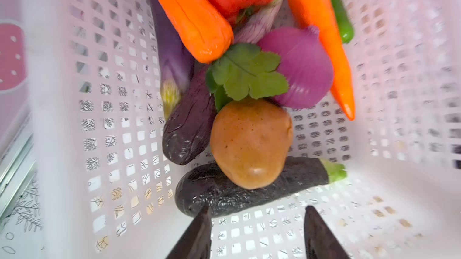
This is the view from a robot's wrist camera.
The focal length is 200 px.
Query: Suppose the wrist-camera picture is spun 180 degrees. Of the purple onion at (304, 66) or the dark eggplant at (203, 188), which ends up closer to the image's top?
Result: the dark eggplant
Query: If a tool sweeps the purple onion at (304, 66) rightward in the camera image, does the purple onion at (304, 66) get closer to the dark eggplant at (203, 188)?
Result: no
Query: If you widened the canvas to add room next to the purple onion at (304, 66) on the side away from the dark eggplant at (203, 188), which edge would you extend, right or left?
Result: right
